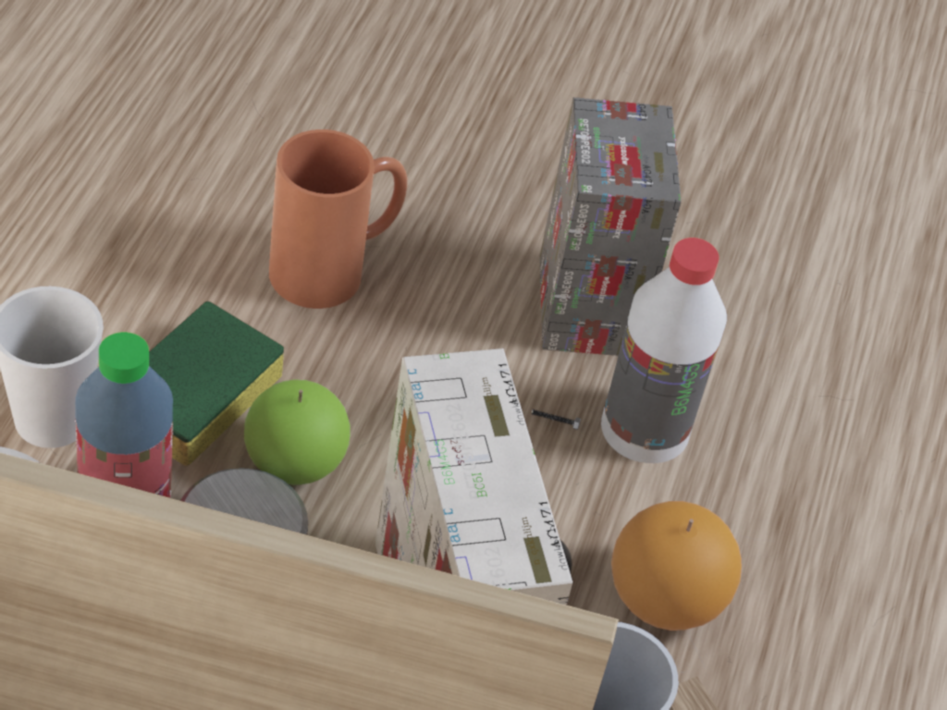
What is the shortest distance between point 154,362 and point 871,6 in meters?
0.761

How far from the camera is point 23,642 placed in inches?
39.70

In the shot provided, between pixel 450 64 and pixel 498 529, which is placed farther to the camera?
pixel 450 64

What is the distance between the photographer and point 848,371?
1.517 m

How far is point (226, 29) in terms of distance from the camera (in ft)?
5.520

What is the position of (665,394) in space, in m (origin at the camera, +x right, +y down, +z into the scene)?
(0.128, 0.026, 1.381)

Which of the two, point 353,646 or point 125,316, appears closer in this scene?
point 353,646

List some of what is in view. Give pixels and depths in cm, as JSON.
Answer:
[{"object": "box", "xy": [607, 221], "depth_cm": 139.4}, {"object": "mug", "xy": [325, 223], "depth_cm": 142.8}]

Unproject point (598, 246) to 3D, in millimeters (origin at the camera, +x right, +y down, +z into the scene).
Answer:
(86, -74, 1413)

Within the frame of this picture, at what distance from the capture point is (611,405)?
142.4 cm

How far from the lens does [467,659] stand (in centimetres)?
92.8

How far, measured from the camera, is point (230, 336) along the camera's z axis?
4.675 ft

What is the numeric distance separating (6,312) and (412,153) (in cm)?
39.6

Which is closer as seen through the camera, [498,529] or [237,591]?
[237,591]

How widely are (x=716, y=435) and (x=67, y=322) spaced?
457 millimetres

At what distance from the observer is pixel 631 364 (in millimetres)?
1380

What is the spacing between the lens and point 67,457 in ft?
4.525

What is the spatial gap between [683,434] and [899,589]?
0.585 ft
